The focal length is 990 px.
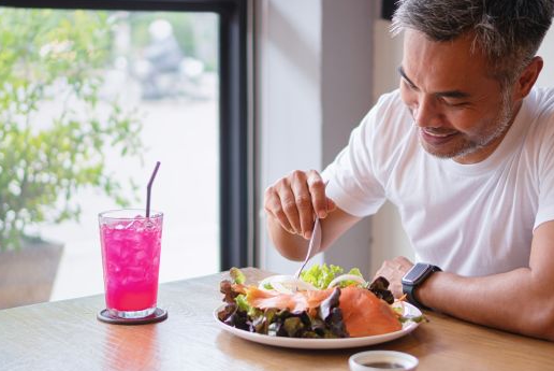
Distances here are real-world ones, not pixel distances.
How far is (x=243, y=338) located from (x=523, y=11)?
0.80 meters

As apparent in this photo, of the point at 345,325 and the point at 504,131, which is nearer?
the point at 345,325

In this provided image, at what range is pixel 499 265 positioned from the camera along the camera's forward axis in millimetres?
1981

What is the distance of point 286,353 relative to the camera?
60.9 inches

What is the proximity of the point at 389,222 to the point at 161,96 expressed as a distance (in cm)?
86

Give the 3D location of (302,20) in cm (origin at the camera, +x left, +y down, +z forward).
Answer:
(-8, -52, 315)

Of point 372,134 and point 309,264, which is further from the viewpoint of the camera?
point 309,264

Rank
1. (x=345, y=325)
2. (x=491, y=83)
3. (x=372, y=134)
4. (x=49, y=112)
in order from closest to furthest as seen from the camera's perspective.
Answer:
(x=345, y=325), (x=491, y=83), (x=372, y=134), (x=49, y=112)

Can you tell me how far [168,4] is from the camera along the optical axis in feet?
10.5

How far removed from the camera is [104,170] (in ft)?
10.4

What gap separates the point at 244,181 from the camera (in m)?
3.39

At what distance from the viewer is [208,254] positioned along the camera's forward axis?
136 inches

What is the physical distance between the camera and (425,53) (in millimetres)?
1803

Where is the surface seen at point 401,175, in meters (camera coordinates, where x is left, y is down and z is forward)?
(-0.27, -0.02, 2.14)

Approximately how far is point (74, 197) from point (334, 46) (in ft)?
3.09

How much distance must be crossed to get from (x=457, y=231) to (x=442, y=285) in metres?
0.29

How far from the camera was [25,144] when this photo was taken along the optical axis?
2979 millimetres

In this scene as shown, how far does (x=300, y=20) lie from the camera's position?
10.4 ft

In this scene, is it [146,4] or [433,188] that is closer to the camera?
[433,188]

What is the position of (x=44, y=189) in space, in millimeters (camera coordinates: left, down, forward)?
(710, 13, 3046)

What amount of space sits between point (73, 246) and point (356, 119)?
3.24ft

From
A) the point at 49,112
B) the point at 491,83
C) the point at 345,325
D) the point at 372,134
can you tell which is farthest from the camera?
the point at 49,112

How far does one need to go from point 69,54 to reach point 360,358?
1948mm
